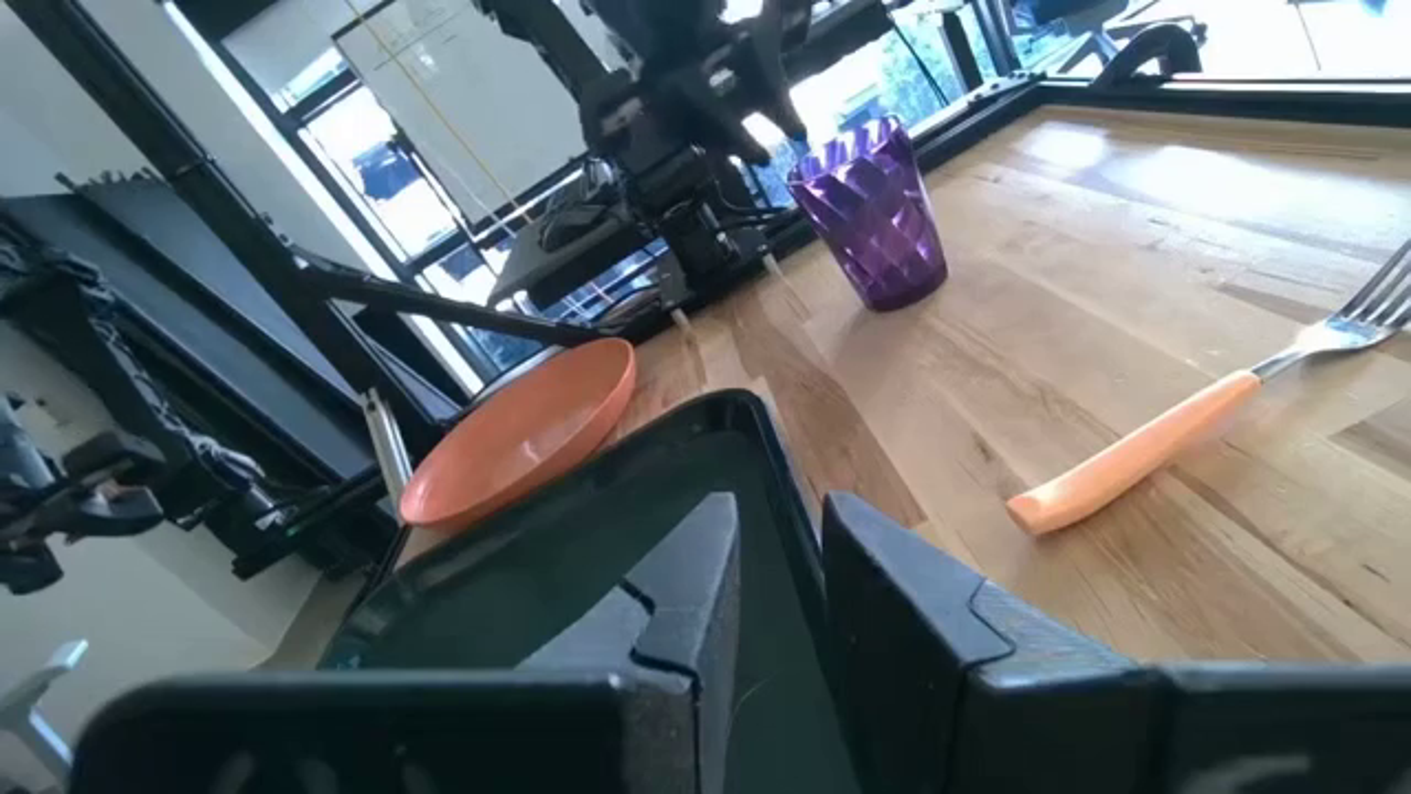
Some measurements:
### What width must the gripper clear to close on the cup located at (854, 179) in cm? Return JSON.
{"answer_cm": 7.2}

### whats closer to the camera the fork located at (1363, 323) or the cup located at (854, 179)
Return JSON.
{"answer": "fork"}

### real length of the cup located at (854, 179) in cm? Return JSON.
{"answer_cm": 12.7}

